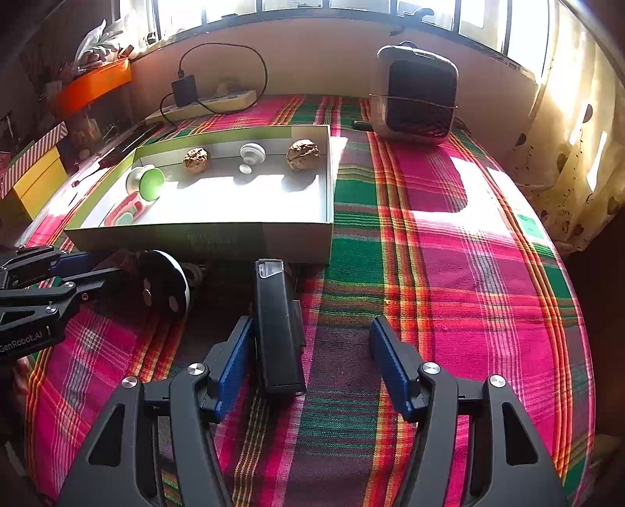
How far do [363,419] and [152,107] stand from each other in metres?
0.771

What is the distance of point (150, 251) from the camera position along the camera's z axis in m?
0.116

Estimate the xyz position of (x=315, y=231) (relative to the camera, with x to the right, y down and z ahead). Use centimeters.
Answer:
(0.3, -1.6, 12.7)

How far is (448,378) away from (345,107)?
451mm

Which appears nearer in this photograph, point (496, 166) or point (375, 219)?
point (375, 219)

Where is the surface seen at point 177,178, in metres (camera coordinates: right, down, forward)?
(-0.143, -0.089, 0.218)

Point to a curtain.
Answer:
[578, 129]

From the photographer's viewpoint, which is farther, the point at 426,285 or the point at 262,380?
the point at 426,285

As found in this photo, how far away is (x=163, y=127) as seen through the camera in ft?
1.198

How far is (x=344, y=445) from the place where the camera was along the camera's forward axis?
3.39 inches

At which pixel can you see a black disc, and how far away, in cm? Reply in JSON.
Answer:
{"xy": [166, 289], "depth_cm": 11.6}

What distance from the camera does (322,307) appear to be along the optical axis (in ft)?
0.434

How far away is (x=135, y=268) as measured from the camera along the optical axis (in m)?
0.134

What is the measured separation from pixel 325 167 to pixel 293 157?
0.118 feet

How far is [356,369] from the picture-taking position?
0.110 m

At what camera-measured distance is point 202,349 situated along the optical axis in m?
0.116

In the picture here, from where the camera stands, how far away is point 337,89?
1.394 ft

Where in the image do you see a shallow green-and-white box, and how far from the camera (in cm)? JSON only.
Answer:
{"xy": [328, 187], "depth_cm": 14.5}

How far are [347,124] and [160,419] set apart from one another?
38.6 centimetres

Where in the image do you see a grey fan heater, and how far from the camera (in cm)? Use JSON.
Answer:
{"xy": [416, 101], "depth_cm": 22.0}

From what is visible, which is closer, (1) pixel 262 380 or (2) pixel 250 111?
(1) pixel 262 380
